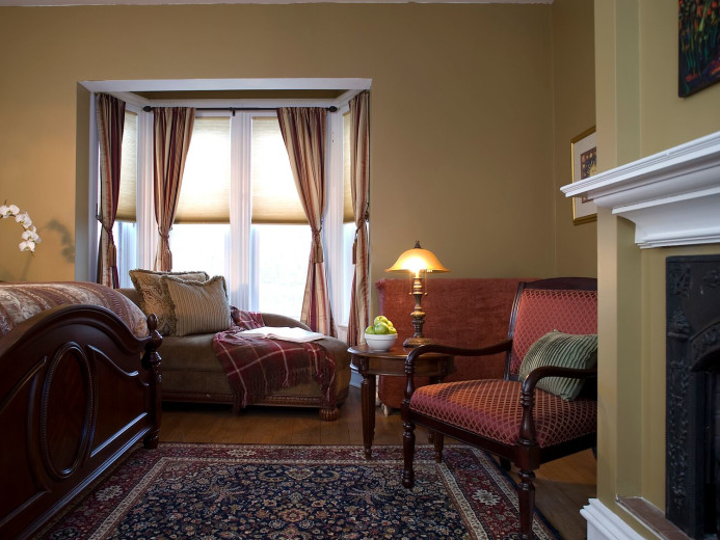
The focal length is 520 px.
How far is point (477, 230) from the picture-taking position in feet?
13.2

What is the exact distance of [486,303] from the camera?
3636 millimetres

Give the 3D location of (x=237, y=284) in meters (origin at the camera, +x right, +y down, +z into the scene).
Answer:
(-1.17, 0.13, 4.98)

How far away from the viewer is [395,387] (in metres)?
3.66

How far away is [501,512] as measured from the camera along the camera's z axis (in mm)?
2140

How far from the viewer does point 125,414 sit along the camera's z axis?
260 centimetres

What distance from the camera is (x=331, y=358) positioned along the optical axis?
3.72m

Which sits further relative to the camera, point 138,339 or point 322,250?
point 322,250

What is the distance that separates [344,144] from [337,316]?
1624mm

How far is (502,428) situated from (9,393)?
5.46ft

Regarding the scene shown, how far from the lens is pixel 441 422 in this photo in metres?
2.21

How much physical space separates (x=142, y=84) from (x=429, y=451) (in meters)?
3.55

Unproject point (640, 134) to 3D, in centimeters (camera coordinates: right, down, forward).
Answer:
(92, -45, 167)

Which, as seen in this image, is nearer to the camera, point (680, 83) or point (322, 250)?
point (680, 83)

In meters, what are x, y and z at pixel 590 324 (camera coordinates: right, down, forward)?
(1.06, 0.25, 2.33)

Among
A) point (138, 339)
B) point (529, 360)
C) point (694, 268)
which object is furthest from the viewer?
point (138, 339)

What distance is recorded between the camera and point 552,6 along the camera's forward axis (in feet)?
13.1

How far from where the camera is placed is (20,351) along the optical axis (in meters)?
1.72

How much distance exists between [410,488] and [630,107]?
1.84 m

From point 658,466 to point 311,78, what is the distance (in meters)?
3.56

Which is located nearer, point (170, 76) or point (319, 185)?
point (170, 76)

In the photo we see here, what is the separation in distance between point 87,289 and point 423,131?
104 inches

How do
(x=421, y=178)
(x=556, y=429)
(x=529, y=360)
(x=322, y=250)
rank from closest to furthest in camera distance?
(x=556, y=429), (x=529, y=360), (x=421, y=178), (x=322, y=250)
